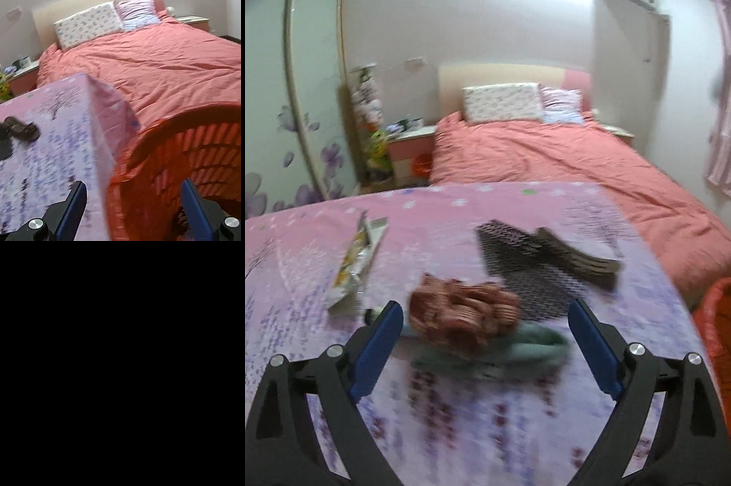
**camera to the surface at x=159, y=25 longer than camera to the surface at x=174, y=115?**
yes

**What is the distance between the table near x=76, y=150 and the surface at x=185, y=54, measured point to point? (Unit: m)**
1.10

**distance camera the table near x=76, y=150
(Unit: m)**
0.25

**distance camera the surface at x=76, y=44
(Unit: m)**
1.88

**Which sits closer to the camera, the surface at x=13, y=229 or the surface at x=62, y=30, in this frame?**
surface at x=13, y=229

